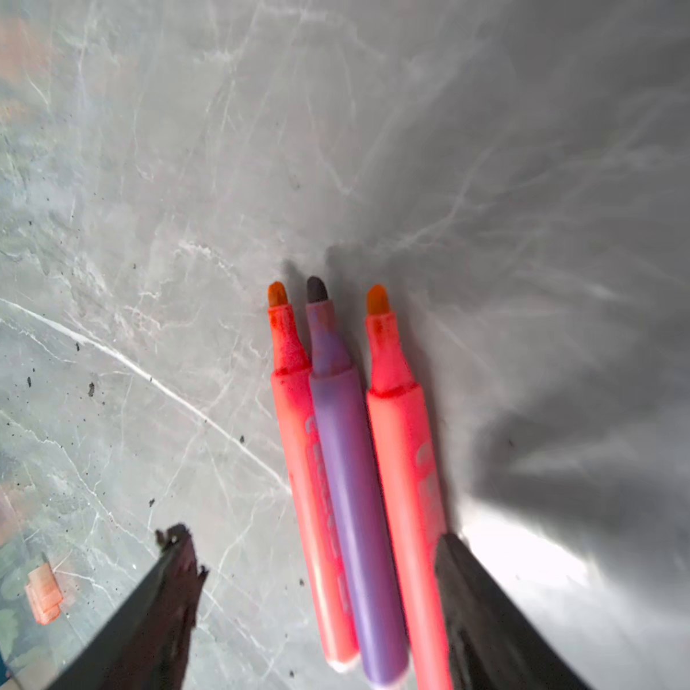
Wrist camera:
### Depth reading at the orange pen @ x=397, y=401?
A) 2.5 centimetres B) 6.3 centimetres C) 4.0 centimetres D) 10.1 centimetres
D) 10.1 centimetres

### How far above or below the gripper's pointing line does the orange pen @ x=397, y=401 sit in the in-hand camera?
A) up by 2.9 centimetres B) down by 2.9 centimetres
A) up by 2.9 centimetres

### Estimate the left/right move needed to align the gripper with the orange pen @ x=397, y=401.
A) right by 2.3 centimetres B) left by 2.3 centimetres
A) right by 2.3 centimetres

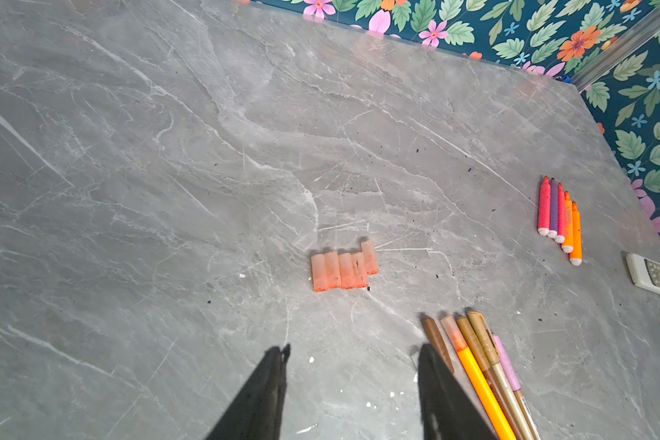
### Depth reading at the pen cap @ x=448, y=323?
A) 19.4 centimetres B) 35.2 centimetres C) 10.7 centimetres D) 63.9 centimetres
B) 35.2 centimetres

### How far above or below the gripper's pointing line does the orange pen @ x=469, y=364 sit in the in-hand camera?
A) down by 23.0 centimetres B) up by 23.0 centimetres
A) down by 23.0 centimetres

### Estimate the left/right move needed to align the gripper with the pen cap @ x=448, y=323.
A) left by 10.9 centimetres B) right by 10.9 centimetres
B) right by 10.9 centimetres

